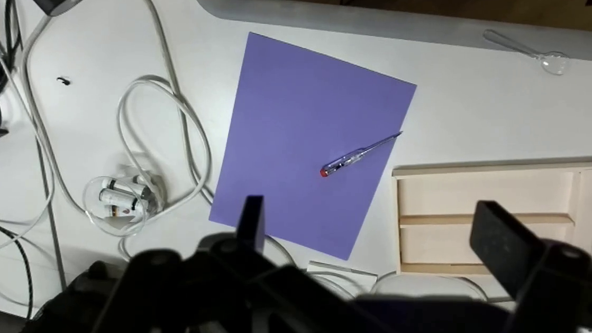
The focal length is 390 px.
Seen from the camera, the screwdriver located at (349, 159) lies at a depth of 62 centimetres.
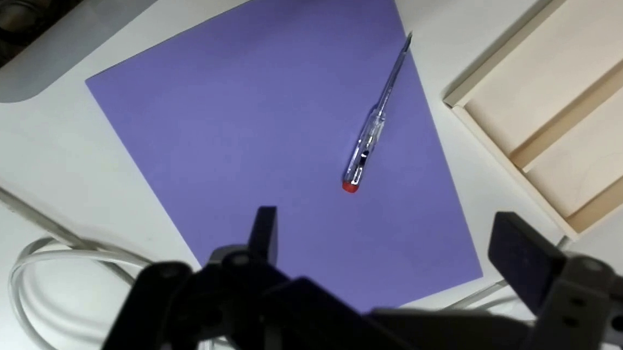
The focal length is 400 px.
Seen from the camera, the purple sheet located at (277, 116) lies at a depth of 35 centimetres.
